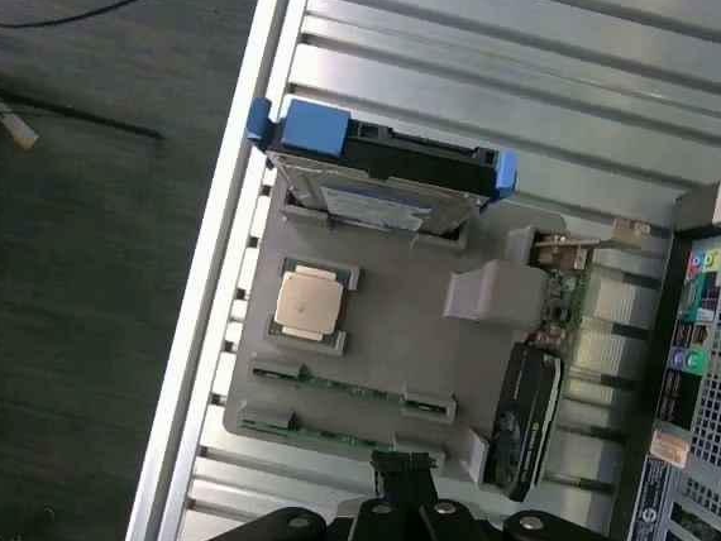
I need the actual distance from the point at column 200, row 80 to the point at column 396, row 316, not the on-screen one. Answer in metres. 1.113 m.
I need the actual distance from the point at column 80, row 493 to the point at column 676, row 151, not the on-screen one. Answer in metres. 1.368 m.
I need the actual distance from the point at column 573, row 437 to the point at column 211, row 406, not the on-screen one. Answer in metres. 0.272 m.
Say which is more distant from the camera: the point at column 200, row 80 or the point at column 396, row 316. The point at column 200, row 80.
